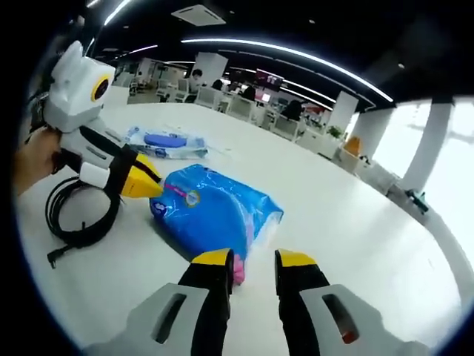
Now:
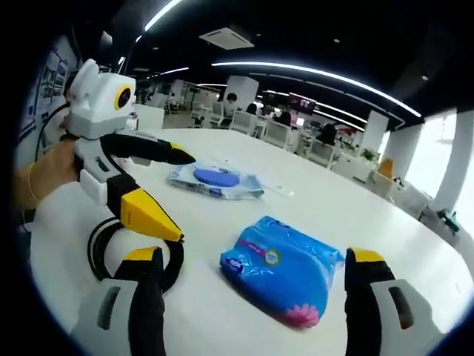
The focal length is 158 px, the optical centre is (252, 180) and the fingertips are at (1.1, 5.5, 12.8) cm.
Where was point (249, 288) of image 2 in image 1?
[170, 230]
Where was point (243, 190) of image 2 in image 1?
[188, 150]
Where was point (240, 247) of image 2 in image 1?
[166, 191]
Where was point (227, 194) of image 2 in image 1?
[171, 154]
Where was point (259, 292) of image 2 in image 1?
[178, 235]
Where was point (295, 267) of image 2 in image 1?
[213, 208]
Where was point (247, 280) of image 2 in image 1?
[169, 223]
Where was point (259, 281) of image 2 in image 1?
[178, 223]
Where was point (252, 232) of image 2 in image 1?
[178, 176]
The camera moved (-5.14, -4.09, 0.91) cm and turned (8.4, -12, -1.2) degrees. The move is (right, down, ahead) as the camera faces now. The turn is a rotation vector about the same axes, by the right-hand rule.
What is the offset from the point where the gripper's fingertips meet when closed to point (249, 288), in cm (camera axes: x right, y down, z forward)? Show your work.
In image 1: (170, 230)
Lens distortion: too large to triangulate
Estimated depth ~ 13.9 cm
Right of the camera ~ -0.3 cm
Down from the camera ~ 11.4 cm
Offset = (right, down, depth) - fingertips = (-0.3, 11.4, 13.9) - (1.1, 5.5, 12.8) = (-1.4, 5.9, 1.1) cm
If I closed now, would that point be between the fingertips? no
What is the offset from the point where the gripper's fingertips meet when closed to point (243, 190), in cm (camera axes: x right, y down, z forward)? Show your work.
In image 1: (188, 150)
Lens distortion: too large to triangulate
Estimated depth ~ 34.7 cm
Right of the camera ~ -1.8 cm
Down from the camera ~ 2.2 cm
Offset = (right, down, depth) - fingertips = (-1.8, 2.2, 34.7) - (1.1, 5.5, 12.8) = (-2.9, -3.3, 21.9) cm
If I closed now, would that point be between the fingertips? no
